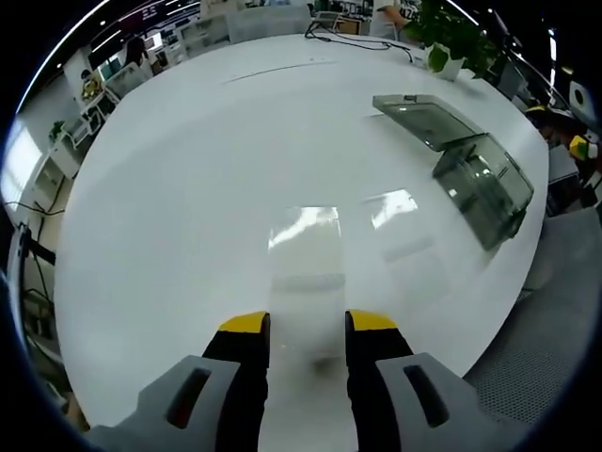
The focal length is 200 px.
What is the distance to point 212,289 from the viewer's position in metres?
0.137

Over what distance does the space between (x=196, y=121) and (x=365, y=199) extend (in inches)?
10.72

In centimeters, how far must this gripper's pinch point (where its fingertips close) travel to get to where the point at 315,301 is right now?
2.0

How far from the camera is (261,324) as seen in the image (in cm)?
9.1

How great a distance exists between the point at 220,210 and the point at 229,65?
1.648ft

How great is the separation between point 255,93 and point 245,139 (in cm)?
13.7

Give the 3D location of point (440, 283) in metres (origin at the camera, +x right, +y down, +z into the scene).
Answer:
(0.116, 0.051, 0.137)

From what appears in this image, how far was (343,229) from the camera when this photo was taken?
16.1cm

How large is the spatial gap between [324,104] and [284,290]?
25.6cm

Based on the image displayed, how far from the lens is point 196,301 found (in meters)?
0.131

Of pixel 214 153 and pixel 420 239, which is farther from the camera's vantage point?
pixel 214 153

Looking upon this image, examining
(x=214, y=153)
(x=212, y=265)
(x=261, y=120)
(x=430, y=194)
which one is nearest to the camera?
(x=212, y=265)

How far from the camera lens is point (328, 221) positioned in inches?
6.46

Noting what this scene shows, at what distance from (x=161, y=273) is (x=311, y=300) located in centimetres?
13.5

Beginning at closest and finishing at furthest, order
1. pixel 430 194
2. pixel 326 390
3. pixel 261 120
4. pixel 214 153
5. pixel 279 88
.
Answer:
pixel 326 390 → pixel 430 194 → pixel 214 153 → pixel 261 120 → pixel 279 88

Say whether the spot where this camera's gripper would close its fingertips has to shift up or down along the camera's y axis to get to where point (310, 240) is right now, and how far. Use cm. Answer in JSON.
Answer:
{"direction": "up", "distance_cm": 4.6}

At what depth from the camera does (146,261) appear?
5.68 inches

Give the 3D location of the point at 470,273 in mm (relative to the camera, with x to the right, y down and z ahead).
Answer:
(160, 47, 139)

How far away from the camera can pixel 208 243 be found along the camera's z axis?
0.154 m

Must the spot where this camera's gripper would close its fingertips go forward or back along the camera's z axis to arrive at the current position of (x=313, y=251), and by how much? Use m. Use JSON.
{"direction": "forward", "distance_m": 0.037}

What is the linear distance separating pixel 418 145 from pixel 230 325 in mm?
274

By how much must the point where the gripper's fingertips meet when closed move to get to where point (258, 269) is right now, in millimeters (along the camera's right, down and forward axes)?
(-40, -25, 30)

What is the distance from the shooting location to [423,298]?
133 millimetres

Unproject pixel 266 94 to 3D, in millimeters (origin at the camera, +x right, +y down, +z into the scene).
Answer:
(-64, -214, 271)

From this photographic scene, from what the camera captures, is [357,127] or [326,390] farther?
[357,127]

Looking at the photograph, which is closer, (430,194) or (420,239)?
(420,239)

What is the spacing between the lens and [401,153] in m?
0.205
